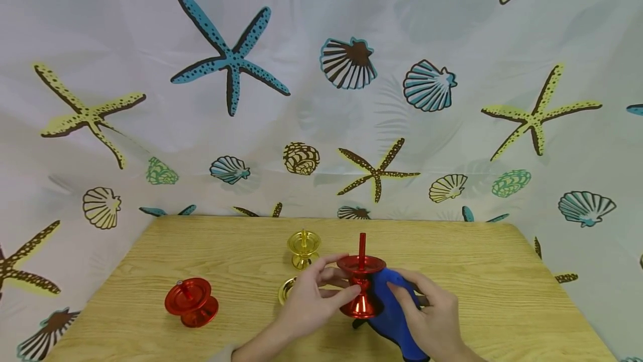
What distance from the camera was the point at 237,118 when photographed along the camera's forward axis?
0.521m

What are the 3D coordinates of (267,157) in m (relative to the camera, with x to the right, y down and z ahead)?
(-0.161, -0.053, 0.594)

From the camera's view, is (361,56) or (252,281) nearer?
(361,56)

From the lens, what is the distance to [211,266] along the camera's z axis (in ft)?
1.985

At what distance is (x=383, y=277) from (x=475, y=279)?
1.149 ft

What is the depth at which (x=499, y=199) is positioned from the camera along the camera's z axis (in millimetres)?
692

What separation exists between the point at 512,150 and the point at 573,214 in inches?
7.95

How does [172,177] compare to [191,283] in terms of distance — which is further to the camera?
[172,177]

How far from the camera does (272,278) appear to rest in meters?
0.581

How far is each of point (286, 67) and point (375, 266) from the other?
1.271ft

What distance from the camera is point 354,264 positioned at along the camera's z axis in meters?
0.407

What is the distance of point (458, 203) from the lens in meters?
0.707

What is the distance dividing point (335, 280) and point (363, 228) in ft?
0.982

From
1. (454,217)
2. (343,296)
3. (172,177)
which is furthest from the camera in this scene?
(454,217)

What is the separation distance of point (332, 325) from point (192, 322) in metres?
0.266

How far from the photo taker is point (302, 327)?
0.333 m

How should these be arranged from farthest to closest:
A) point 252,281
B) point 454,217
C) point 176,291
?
point 454,217
point 252,281
point 176,291

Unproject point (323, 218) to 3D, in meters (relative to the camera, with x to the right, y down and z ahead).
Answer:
(-0.046, 0.121, 0.747)

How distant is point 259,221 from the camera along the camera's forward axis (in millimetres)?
729

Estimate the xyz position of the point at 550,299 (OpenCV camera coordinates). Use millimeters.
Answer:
(454, 285, 574)

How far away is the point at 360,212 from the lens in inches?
28.67

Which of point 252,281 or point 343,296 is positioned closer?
point 343,296

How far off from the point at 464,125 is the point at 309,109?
0.311 m
